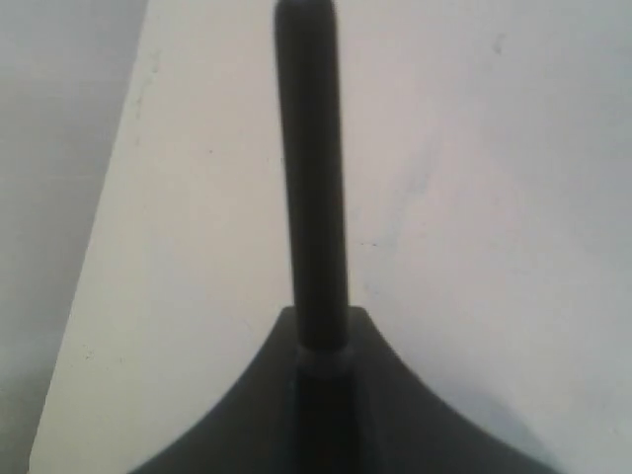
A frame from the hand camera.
1. Farther one, pixel (480, 457) or pixel (242, 122)?
Pixel (242, 122)
2. distance camera pixel (617, 346)
Use m. A rough figure will do.
0.14 m
3. Pixel (82, 315) or pixel (197, 154), which one's closer?
Pixel (197, 154)
4. Please determine whether pixel (360, 63) is closer to the camera than pixel (232, 188). Reply YES or NO.
YES
5. Give me the direct distance from pixel (82, 315) to pixel (617, 346). Use m. A rough figure will do.
0.57 m
6. Find the distance between pixel (242, 122) and pixel (480, 457). Use m. A rough figure will do.
0.23 m
